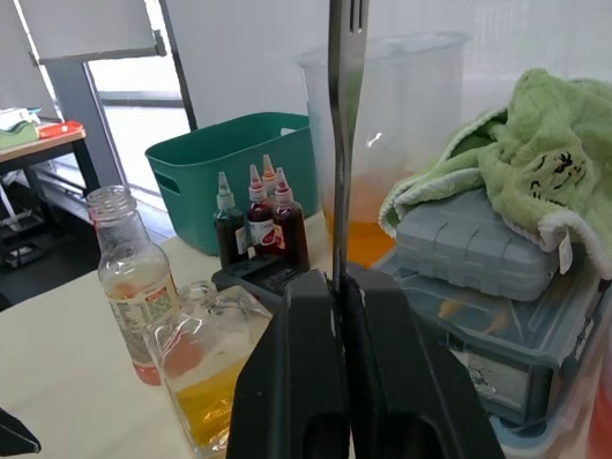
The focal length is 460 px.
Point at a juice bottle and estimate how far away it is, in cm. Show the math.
Pixel: (260, 209)
Endpoints: (253, 165), (265, 254)
Span in pixels = √((265 - 253)² + (254 - 165)²) = 90 px
Real span ≈ 11.4 cm
Distance from the camera = focal length × real span / span in pixels = 460 × 11.4 / 90 = 58.3 cm
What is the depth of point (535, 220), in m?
0.299
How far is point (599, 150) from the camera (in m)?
0.332
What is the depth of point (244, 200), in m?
0.622
